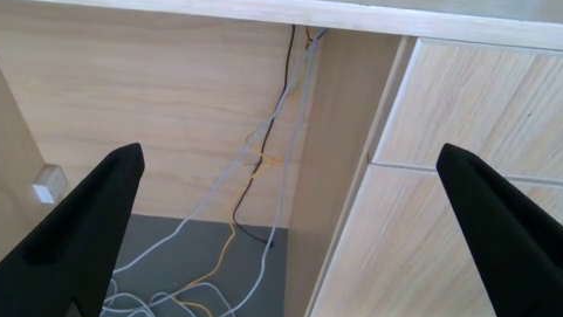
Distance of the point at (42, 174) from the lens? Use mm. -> Close to 1110 millimeters.
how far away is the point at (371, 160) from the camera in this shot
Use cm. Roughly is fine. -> Somewhere near 34 centimeters.
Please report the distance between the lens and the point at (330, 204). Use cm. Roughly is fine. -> Around 49 centimeters.
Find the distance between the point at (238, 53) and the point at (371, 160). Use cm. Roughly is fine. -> 59 centimeters
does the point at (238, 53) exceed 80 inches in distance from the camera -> No
